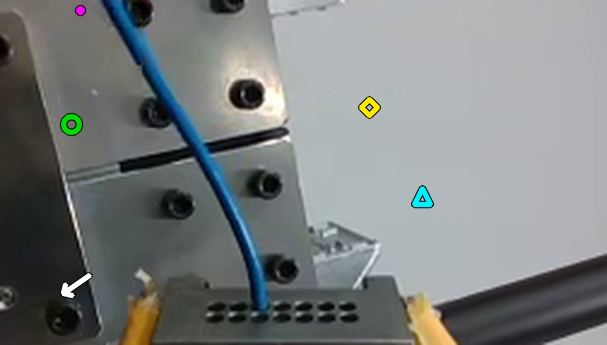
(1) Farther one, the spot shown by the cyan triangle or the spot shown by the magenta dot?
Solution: the spot shown by the cyan triangle
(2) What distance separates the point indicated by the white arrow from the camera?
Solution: 0.217 metres
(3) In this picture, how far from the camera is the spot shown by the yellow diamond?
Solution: 0.904 metres
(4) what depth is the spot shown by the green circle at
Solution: 0.217 metres
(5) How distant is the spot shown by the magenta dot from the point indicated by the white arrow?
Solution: 0.085 metres
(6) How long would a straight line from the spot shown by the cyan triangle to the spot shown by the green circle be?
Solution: 0.765 metres
